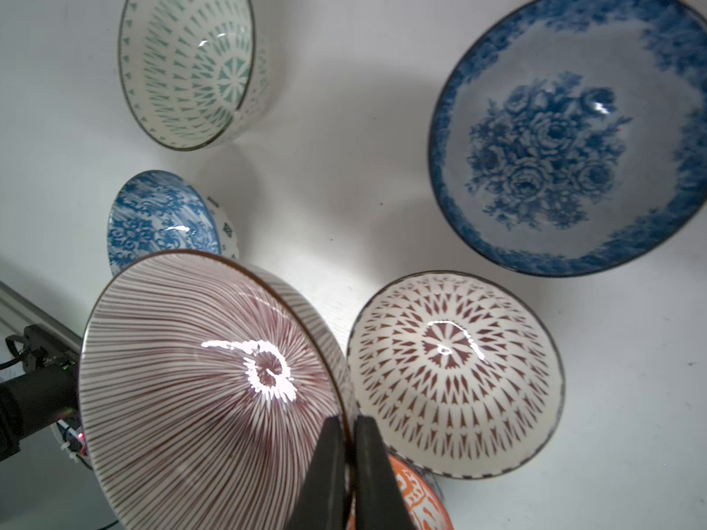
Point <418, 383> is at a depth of 20.8 centimeters.
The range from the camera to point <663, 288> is 17.8 centimeters.
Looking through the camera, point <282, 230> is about 25.0 centimeters away.
